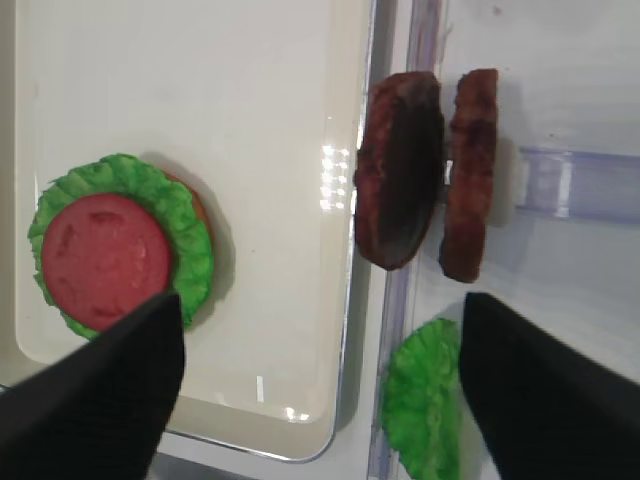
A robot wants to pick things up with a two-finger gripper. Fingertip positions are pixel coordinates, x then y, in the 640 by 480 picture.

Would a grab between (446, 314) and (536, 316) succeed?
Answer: No

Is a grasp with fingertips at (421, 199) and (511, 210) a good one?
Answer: Yes

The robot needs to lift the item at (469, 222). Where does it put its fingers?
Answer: [[421, 174], [518, 178]]

